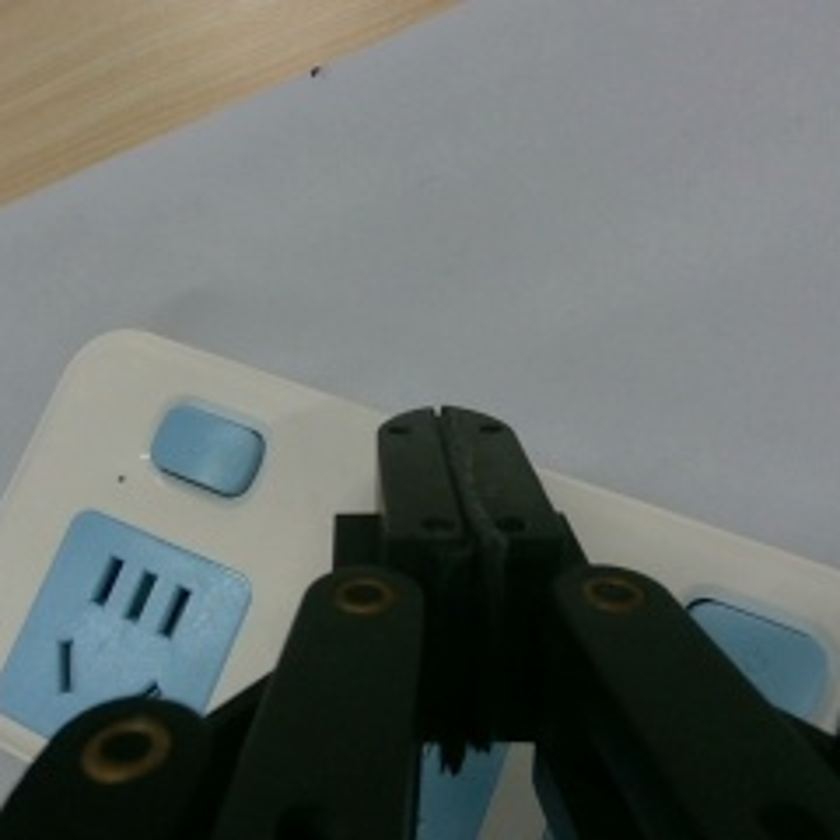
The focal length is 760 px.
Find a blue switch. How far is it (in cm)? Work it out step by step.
Position in the image: (211, 449)
Endpoints: (193, 482), (222, 415)
Size in the image = √((222 − 193)² + (482 − 415)²) = 73 px
Real size ≈ 1.2 cm
Depth = focal length × real size ÷ size in the image = 760 × 1.2 ÷ 73 = 12.5 cm
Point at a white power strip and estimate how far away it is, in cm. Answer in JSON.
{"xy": [57, 526], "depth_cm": 12.3}
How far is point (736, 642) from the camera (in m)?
0.10
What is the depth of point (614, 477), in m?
0.14
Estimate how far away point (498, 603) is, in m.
0.08
